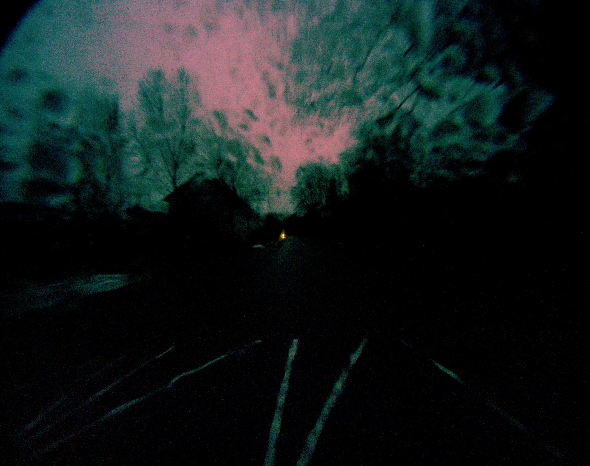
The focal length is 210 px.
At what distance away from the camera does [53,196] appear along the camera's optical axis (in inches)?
839

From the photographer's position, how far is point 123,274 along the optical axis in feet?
30.2

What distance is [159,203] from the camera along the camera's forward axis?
80.6 ft

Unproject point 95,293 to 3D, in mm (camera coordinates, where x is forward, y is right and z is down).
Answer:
(5847, -5676, 1644)

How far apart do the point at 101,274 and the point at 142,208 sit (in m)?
16.4

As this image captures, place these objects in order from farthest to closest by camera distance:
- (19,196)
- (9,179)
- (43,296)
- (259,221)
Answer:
(259,221), (9,179), (19,196), (43,296)

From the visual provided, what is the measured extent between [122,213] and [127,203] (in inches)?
118

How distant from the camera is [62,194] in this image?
895 inches

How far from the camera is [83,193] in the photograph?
2164 cm

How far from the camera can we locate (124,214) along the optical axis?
20.0m

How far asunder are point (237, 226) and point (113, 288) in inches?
944

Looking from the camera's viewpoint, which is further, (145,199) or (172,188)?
(172,188)

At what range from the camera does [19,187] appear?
57.8ft

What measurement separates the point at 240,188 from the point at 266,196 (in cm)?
311

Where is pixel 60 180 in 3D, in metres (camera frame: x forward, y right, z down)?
(18.98, -21.63, -5.03)

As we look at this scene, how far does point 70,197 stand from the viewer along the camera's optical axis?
840 inches

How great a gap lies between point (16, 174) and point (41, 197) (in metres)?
2.43

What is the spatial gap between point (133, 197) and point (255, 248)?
45.4 feet

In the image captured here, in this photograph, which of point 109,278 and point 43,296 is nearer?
point 43,296

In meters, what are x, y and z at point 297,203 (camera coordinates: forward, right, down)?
(57.15, 0.35, -8.73)

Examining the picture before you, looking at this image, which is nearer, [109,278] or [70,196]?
[109,278]

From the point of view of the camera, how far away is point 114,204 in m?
20.6

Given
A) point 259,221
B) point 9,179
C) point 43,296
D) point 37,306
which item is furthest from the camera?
point 259,221
